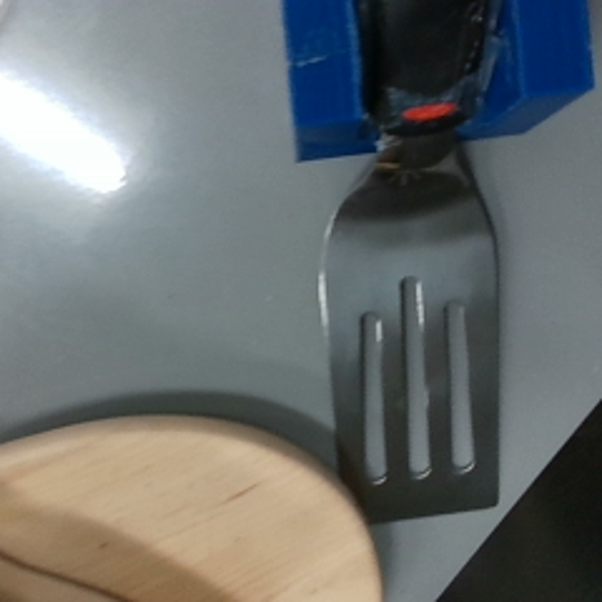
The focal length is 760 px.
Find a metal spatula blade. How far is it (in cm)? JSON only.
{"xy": [410, 279], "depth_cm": 18.6}
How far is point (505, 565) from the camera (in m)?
0.219
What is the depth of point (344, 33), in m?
0.126
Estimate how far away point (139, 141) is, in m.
0.177
